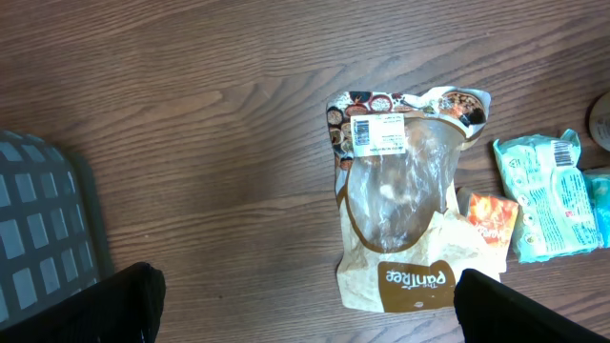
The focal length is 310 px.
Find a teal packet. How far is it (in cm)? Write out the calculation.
Location: (556, 232)
Endpoints: (536, 135), (559, 255)
Apparent size = sqrt((559 - 536)^2 + (255 - 135)^2) = 122 px
Physical size ≈ 11.6 cm
Depth = focal length * physical size / apparent size = 310 * 11.6 / 122 = 29.5 cm
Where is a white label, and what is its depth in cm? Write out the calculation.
Location: (377, 130)
Endpoints: (352, 136), (404, 133)
Apparent size = sqrt((404 - 352)^2 + (136 - 133)^2) = 52 px
Physical size ≈ 4.7 cm
Depth = focal length * physical size / apparent size = 310 * 4.7 / 52 = 28.0 cm
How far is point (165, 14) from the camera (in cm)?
31.7
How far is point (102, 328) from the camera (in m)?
0.07
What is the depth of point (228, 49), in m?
0.32
